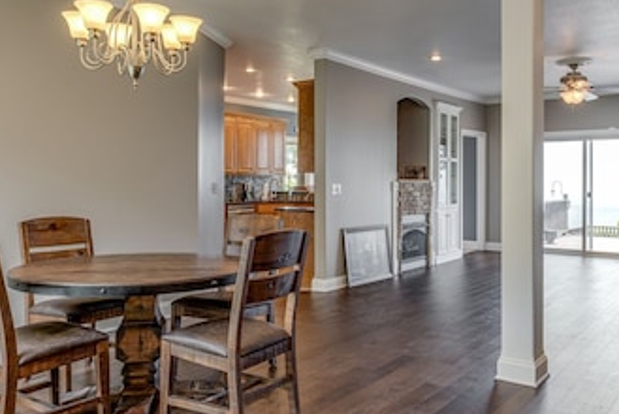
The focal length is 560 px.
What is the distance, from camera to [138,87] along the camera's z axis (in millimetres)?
4629

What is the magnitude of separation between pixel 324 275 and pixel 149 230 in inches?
83.9

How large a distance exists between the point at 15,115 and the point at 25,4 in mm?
757

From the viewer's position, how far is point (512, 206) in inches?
124

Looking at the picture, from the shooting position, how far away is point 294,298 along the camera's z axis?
2742mm

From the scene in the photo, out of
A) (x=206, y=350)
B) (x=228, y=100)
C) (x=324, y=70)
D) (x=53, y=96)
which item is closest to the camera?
(x=206, y=350)

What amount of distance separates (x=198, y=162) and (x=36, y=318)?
207 cm

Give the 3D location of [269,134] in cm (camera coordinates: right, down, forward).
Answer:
(-65, -127, 991)

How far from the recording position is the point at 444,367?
351cm

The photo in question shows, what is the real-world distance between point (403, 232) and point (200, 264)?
4.69 m

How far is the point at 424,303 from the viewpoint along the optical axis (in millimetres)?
5378

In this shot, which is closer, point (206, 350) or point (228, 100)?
point (206, 350)

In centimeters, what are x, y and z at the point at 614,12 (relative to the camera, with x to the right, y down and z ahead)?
(258, -164, 444)

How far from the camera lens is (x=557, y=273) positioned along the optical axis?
6920mm

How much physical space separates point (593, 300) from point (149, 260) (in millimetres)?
4297

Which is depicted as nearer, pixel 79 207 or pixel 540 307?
pixel 540 307

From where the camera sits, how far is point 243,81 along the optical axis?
8.18 metres

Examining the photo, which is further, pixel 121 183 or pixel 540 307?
pixel 121 183

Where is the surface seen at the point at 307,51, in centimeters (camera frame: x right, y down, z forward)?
(0, -170, 611)

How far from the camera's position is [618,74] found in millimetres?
7005

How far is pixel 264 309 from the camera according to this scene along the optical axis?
400 cm

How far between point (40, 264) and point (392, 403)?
1979mm

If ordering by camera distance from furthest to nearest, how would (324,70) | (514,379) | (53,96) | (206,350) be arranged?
1. (324,70)
2. (53,96)
3. (514,379)
4. (206,350)
